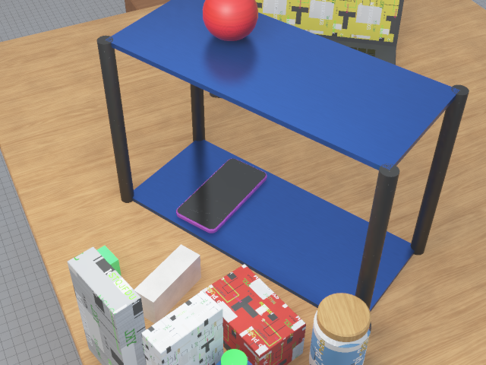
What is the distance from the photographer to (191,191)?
115.5 cm

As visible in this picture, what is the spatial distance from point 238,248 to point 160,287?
158 millimetres

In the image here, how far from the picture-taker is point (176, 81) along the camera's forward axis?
1.39m

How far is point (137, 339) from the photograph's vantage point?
0.83m

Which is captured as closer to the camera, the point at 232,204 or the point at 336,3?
the point at 232,204

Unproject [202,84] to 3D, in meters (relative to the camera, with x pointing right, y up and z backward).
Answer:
(-0.050, 0.121, -0.876)

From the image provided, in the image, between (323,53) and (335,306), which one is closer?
(335,306)

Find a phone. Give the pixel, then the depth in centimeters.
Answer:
(221,195), 113.7 centimeters

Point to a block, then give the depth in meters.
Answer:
[169, 283], 0.962 meters

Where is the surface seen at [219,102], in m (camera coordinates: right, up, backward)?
(-0.045, 0.152, -1.342)

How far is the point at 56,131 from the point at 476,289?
0.76m

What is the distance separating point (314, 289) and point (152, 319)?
23.4 centimetres

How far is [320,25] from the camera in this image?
4.830ft

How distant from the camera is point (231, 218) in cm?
111.1

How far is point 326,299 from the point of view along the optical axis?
0.87m

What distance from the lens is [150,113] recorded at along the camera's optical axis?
1315 millimetres

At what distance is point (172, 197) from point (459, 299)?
1.532 feet

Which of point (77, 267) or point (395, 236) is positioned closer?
point (77, 267)

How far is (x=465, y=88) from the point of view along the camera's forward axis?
87.5 cm
